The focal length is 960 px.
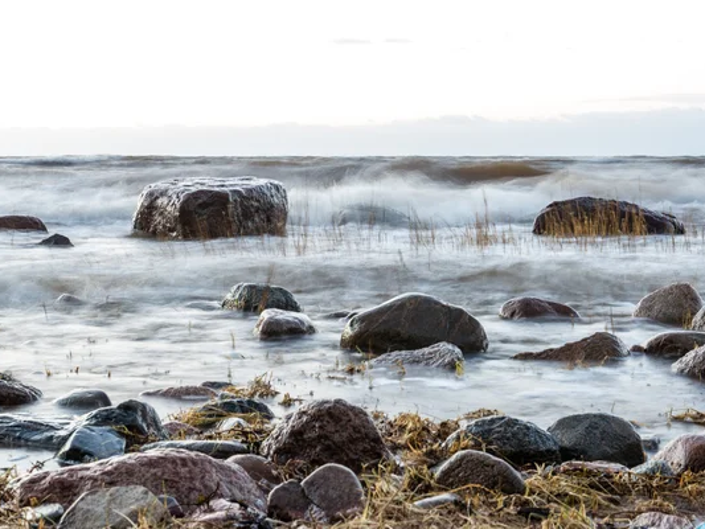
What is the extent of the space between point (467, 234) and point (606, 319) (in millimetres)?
5266

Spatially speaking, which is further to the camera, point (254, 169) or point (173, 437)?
point (254, 169)

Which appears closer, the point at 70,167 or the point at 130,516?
the point at 130,516

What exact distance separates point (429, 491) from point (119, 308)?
6.16m

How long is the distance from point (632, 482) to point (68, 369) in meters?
3.89

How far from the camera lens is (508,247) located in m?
13.0

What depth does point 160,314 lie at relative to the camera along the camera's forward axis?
8905 mm

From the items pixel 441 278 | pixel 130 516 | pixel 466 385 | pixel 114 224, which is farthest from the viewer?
pixel 114 224

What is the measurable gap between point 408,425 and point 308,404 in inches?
23.1

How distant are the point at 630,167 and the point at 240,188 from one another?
58.5 feet

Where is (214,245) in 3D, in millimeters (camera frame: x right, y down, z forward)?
(-1913, -267, 13302)

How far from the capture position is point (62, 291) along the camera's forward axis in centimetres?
1020

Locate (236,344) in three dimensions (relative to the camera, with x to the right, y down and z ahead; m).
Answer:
(-0.87, 0.60, 7.17)

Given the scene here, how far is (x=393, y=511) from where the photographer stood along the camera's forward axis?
10.4ft

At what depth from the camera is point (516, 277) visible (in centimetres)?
1080

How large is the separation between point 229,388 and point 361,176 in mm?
21245

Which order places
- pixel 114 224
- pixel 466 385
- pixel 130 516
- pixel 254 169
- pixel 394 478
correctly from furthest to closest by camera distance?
pixel 254 169 → pixel 114 224 → pixel 466 385 → pixel 394 478 → pixel 130 516

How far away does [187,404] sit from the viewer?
521cm

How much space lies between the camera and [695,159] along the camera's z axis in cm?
3079

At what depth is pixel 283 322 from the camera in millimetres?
7462

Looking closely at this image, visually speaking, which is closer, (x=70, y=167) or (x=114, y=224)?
(x=114, y=224)

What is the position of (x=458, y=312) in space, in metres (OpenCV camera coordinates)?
(0.77, 0.35, 6.98)

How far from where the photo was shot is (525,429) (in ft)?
13.4
